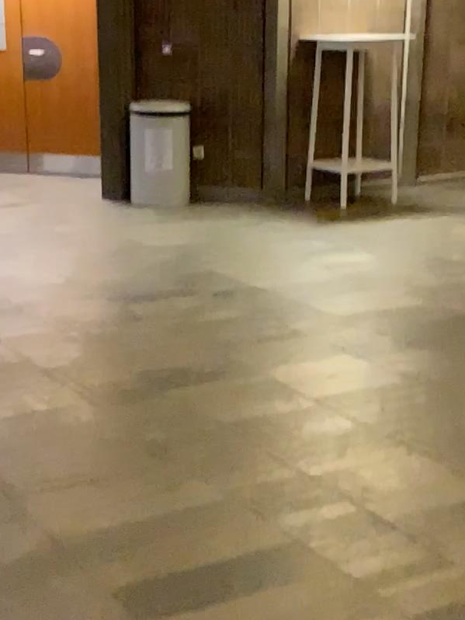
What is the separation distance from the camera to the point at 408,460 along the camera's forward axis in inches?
159

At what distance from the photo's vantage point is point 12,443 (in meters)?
4.16

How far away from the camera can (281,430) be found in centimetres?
430

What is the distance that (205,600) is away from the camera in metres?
3.11

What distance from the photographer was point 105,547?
340 cm
